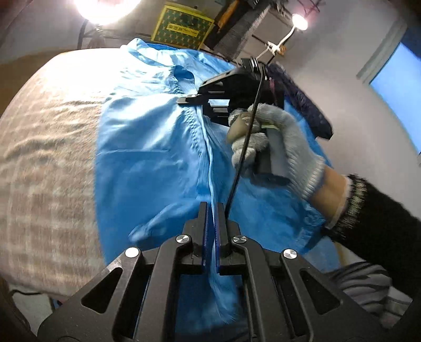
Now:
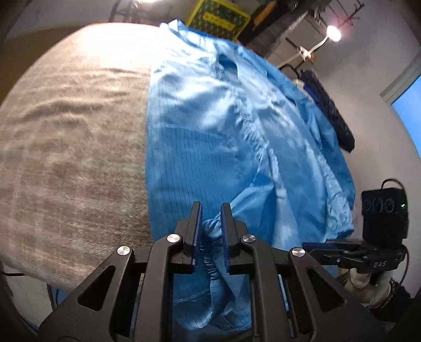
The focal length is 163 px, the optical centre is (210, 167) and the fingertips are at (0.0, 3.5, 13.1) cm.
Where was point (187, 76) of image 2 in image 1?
[139, 96]
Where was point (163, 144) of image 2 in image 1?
[104, 169]
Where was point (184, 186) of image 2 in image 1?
[127, 204]
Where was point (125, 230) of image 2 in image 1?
[88, 243]
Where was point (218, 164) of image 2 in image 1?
[161, 179]
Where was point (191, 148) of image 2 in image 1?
[133, 168]
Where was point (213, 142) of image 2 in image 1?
[157, 158]
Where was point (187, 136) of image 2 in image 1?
[129, 157]
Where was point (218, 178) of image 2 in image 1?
[160, 192]
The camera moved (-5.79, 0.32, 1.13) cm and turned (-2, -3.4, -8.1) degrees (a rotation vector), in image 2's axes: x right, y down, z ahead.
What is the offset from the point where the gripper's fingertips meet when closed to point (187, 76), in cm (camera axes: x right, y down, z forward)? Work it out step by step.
Match in image 1: (139, 96)
Lens distortion: too large to triangulate
Depth by eye ≈ 24.9 cm
Right of the camera ≈ -4.0 cm
Down from the camera ≈ -15.8 cm
From the fingertips = (right, down, depth) − fingertips = (-4.0, -15.8, 24.9) − (0.0, 3.5, 13.1) = (-4.0, -19.3, 11.8) cm
Would the fingertips close on that exact spot? no
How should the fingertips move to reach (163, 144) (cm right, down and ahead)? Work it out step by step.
Match in image 1: (104, 169)
Lens distortion: too large to triangulate
Depth by eye ≈ 16.5 cm
Right of the camera ≈ -5.0 cm
Down from the camera ≈ -2.5 cm
From the fingertips = (right, down, depth) − fingertips = (-5.0, -2.5, 16.5) − (0.0, 3.5, 13.1) = (-5.0, -6.0, 3.4) cm
Would the fingertips close on that exact spot? no
